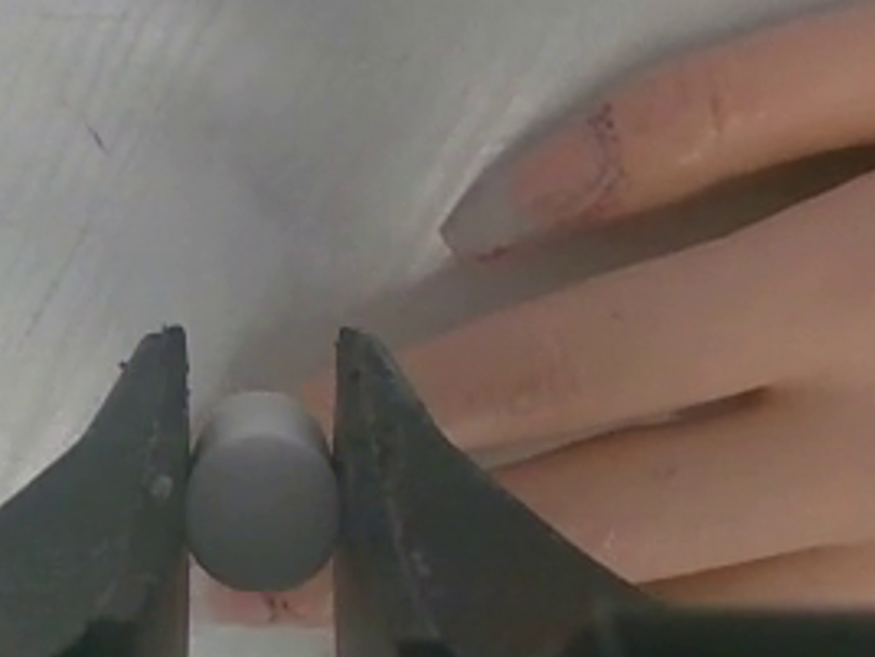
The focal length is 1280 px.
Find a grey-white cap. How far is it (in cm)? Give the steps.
Pixel: (266, 501)
Opposite edges: (262, 393), (262, 589)
Size in the image = 589 - 393 = 196 px
Real size ≈ 1.8 cm
Distance = focal length × real size / size in the image = 1280 × 1.8 / 196 = 11.8 cm
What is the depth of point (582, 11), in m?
0.170
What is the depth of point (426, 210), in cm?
17.5
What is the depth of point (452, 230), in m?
0.174
